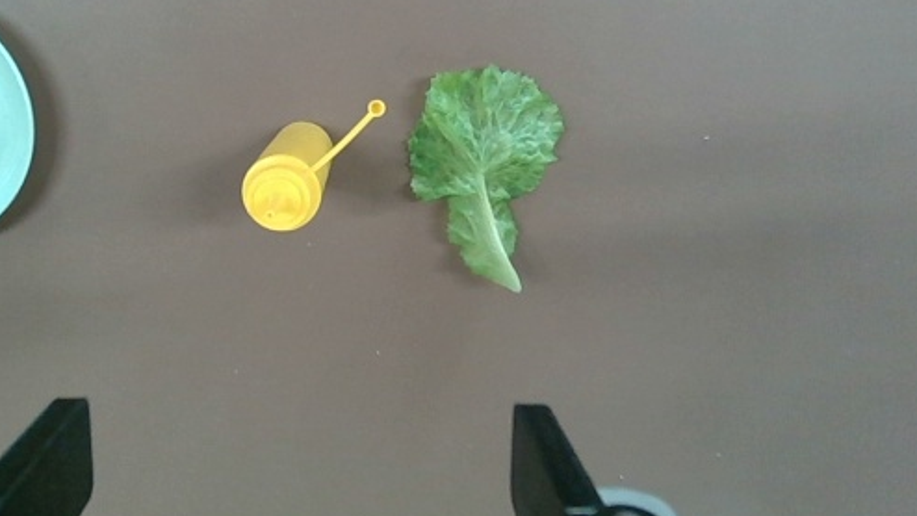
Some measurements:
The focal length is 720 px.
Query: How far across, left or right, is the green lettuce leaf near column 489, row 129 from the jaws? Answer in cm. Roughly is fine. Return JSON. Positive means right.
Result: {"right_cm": 12}
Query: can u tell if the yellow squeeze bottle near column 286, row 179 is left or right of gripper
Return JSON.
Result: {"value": "left"}
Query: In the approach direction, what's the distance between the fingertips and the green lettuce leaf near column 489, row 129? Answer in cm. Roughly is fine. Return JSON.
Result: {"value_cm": 39}
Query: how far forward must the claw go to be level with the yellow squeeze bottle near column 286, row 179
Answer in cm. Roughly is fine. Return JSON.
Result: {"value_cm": 26}
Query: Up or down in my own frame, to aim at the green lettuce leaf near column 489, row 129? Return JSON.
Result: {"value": "up"}
